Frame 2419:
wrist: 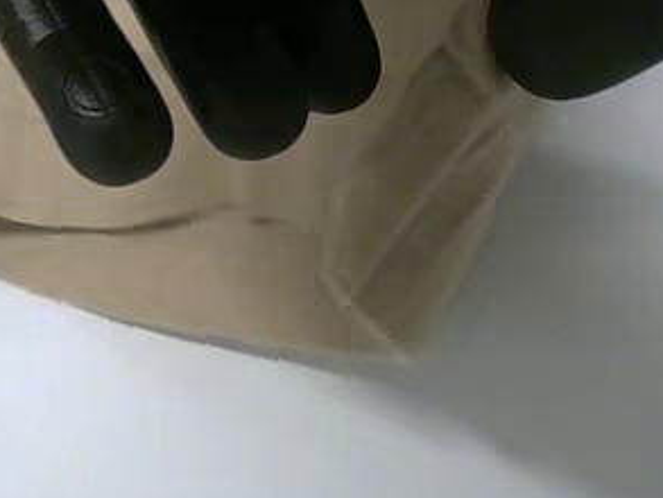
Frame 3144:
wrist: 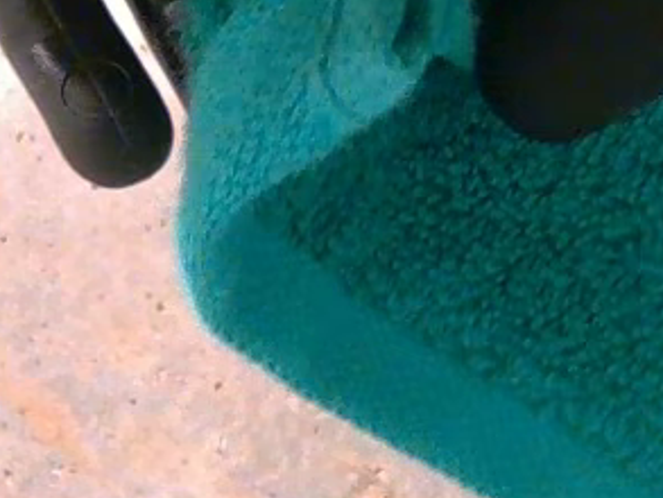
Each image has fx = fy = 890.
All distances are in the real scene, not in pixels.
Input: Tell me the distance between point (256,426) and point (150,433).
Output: 2.6 inches
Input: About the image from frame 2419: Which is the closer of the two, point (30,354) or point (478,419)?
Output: It's point (478,419).
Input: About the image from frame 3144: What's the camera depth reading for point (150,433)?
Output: That's 21.4 inches.
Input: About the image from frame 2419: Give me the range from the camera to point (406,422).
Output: About 8.4 inches from the camera.
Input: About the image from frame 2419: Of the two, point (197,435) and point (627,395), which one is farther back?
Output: Point (197,435), I'd say.
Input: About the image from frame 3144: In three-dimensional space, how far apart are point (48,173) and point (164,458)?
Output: I get 7.8 inches.
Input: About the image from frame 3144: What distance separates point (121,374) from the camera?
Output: It's about 21.8 inches away.
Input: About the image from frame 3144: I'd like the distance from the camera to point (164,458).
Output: Somewhere near 21.3 inches.
